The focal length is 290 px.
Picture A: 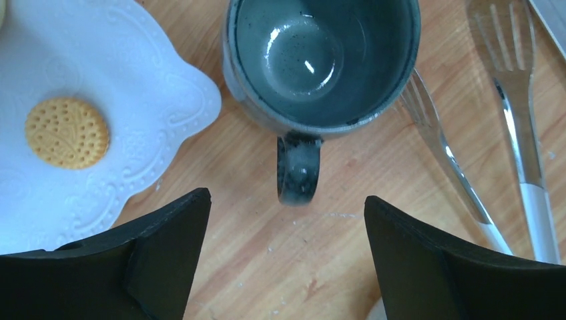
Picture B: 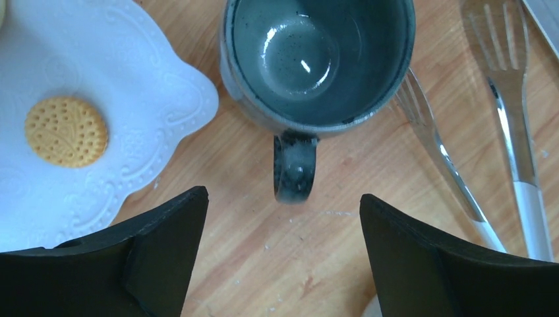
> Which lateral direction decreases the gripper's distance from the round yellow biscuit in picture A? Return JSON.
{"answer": "left"}
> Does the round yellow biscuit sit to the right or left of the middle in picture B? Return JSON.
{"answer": "left"}
